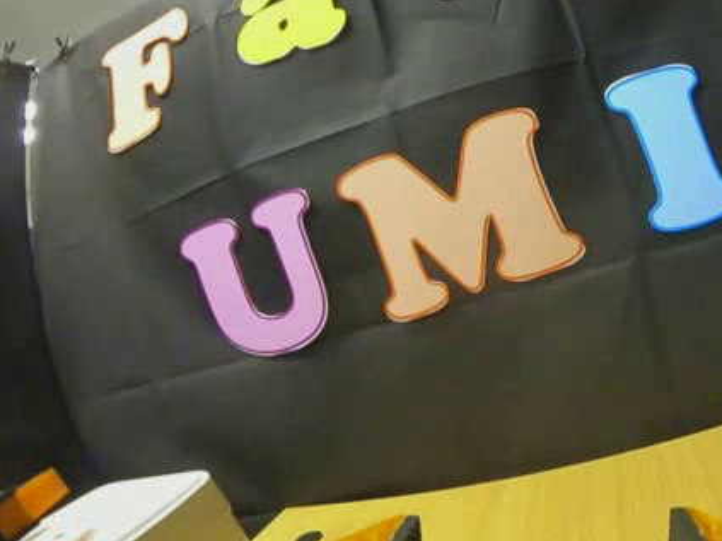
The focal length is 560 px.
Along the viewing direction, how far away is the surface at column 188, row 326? I'd estimate 1115 millimetres.
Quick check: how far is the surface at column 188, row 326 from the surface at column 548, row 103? Roughly 827 millimetres in a straight line.
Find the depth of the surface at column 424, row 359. 949 millimetres, roughly.
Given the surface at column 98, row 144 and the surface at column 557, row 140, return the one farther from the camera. The surface at column 98, row 144 is the farther one.
